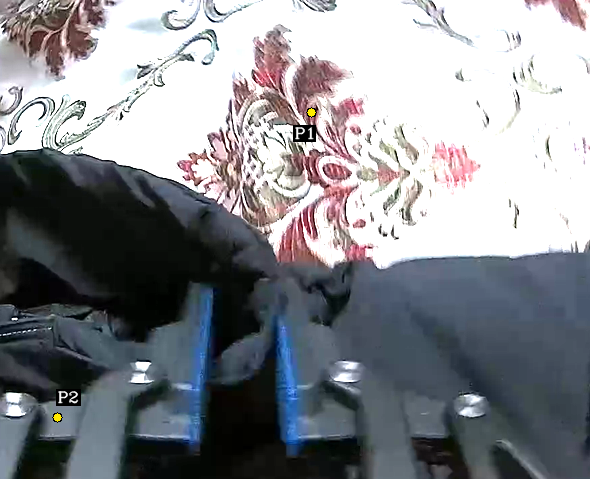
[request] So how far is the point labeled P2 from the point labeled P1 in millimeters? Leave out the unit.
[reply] 189
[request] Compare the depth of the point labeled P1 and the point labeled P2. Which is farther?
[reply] point labeled P1
